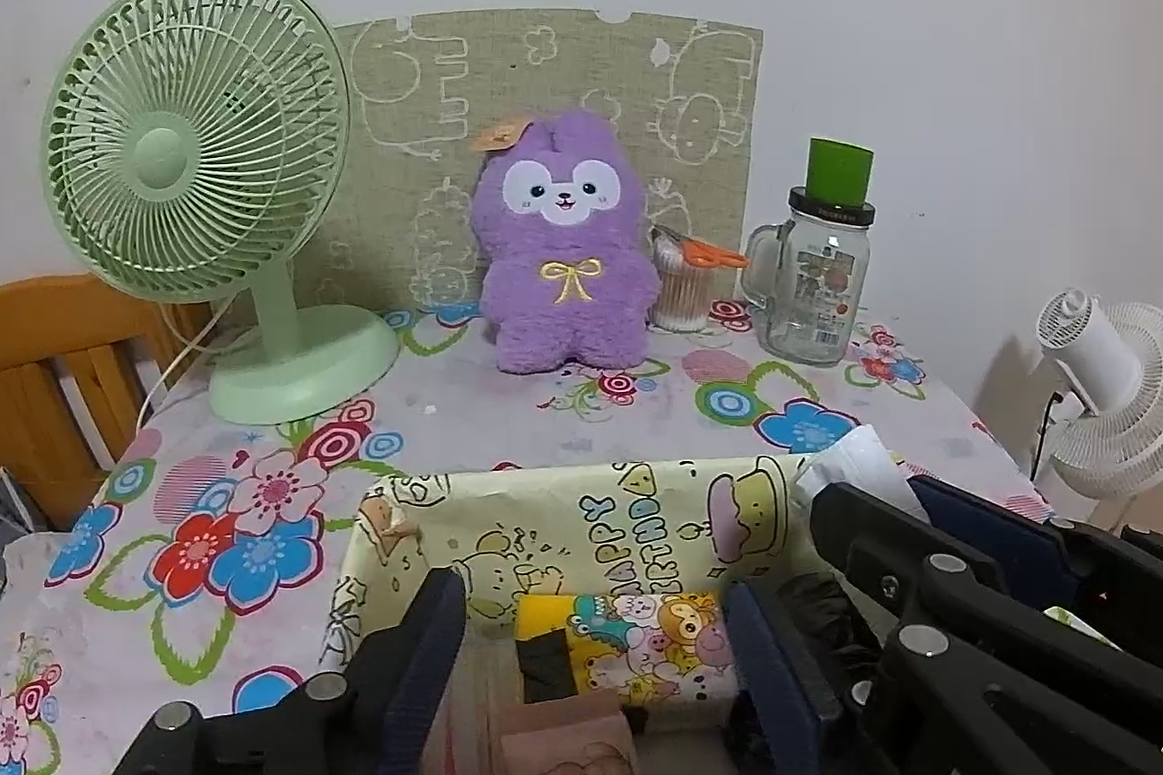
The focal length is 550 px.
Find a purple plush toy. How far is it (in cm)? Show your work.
Location: (571, 287)
Endpoints: (485, 251), (641, 235)
Apparent size = sqrt((641 - 485)^2 + (251 - 235)^2) = 157 px
True size ≈ 12.2 cm
Distance = focal length * true size / apparent size = 550 * 12.2 / 157 = 42.7 cm
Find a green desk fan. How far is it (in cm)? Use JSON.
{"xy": [196, 117], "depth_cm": 19.6}
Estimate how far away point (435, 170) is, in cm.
44.4
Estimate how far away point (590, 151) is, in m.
0.406
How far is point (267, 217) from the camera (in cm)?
26.1
